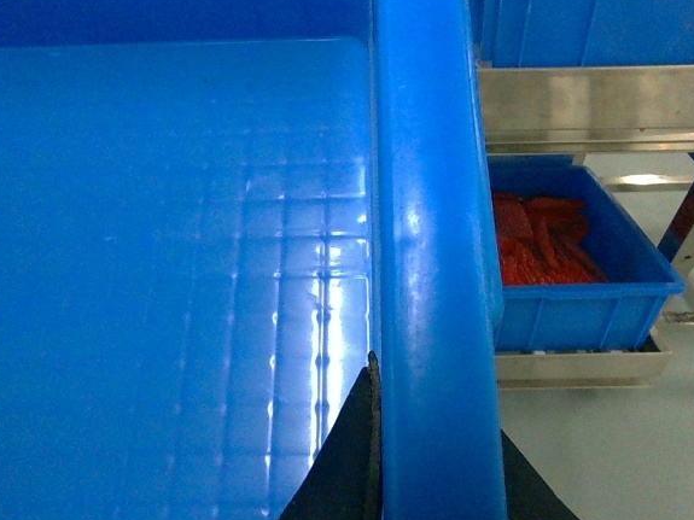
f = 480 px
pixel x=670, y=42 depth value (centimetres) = 47.8
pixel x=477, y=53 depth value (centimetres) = 52.0
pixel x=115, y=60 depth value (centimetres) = 28.6
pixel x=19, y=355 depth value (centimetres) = 23.3
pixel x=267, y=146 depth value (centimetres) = 26.4
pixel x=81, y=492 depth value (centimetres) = 20.9
